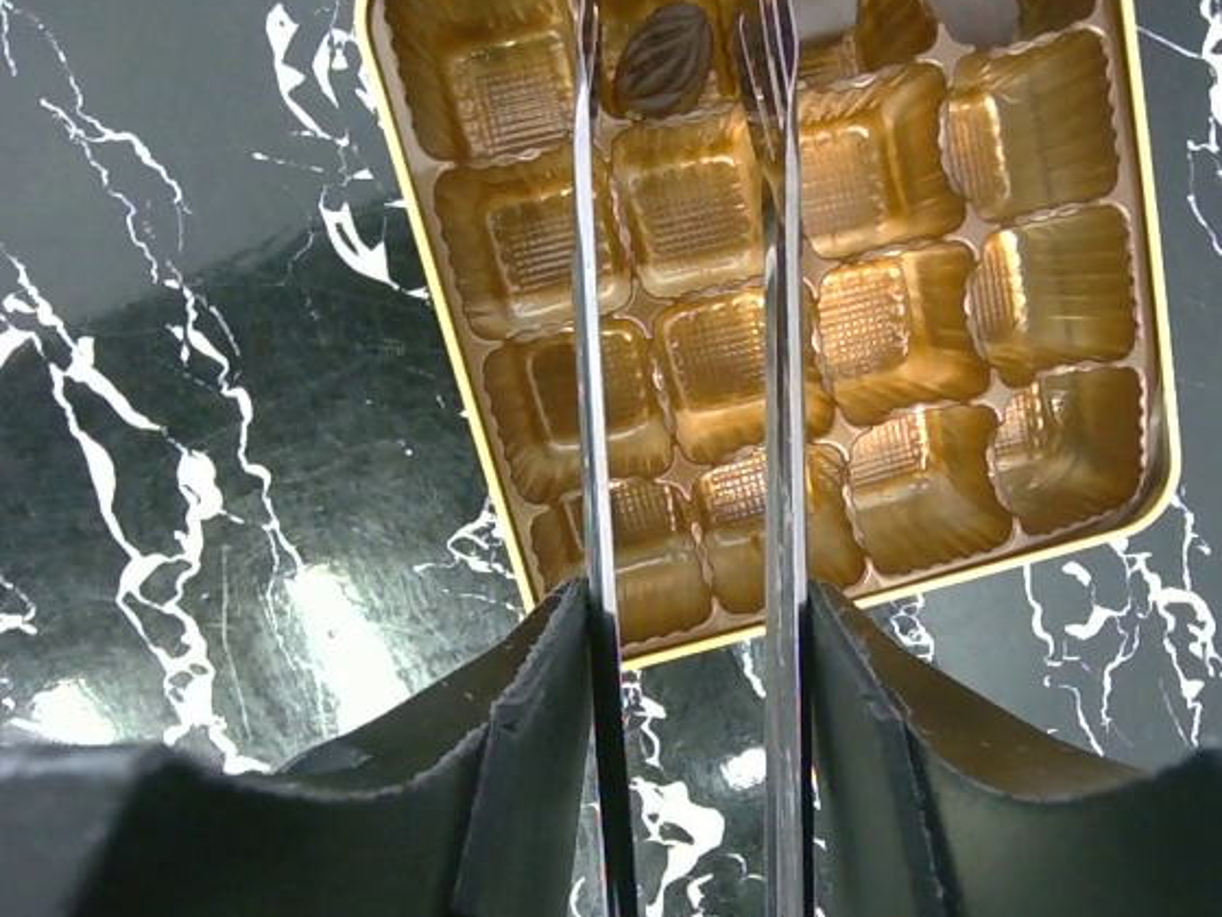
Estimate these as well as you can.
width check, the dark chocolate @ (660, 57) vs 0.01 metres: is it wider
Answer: yes
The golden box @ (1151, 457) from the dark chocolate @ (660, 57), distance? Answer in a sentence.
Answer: Going straight from the golden box @ (1151, 457) to the dark chocolate @ (660, 57) covers 0.174 metres.
